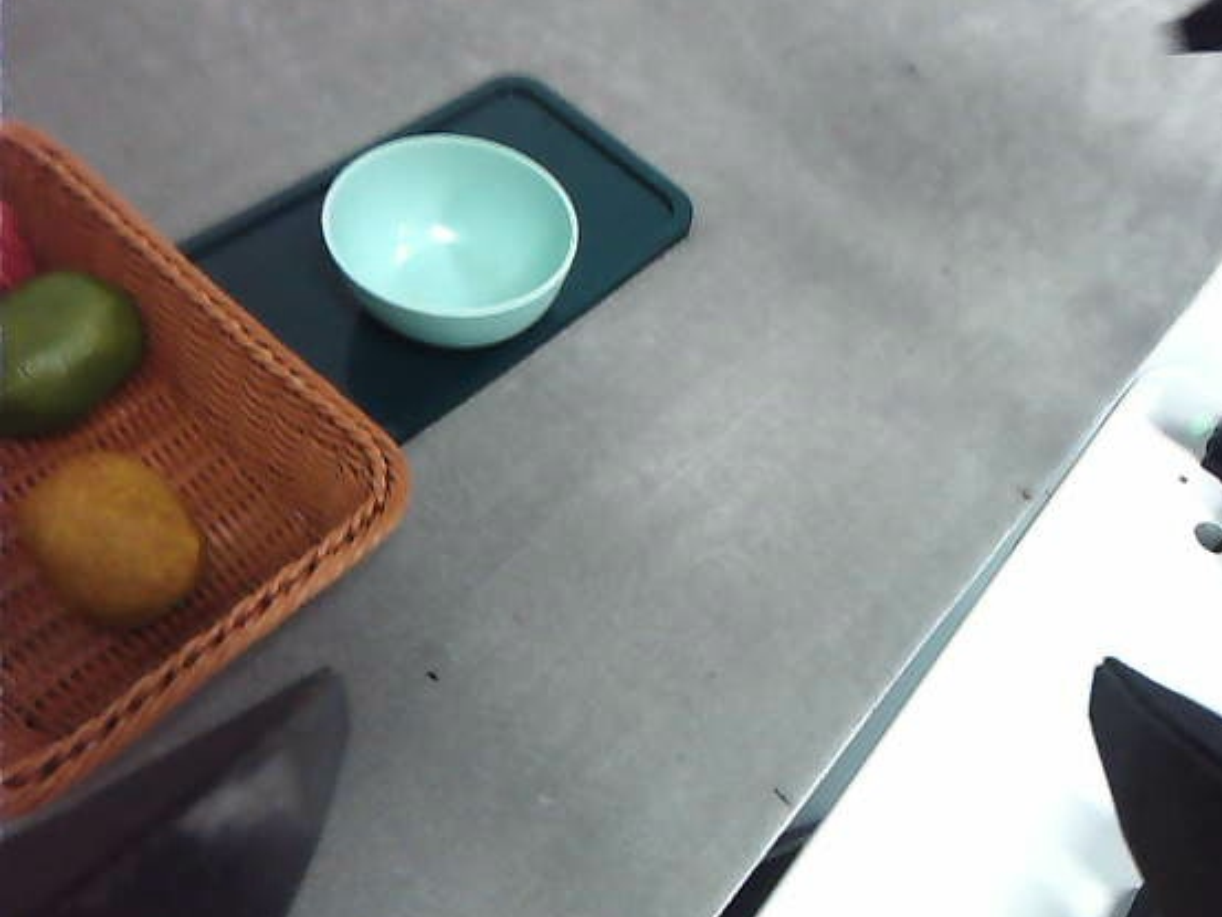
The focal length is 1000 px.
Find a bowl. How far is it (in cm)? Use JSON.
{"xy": [449, 228], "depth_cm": 55.5}
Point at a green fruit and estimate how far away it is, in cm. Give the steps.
Position in the image: (71, 328)
Edges: (71, 270), (71, 425)
Apparent size = 425 - 270 = 155 px
Physical size ≈ 6.6 cm
Depth = focal length · physical size / apparent size = 1000 · 6.6 / 155 = 42.6 cm
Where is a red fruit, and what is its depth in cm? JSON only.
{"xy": [16, 261], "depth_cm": 43.3}
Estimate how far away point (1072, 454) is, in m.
0.565
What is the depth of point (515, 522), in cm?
47.5
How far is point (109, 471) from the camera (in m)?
0.388
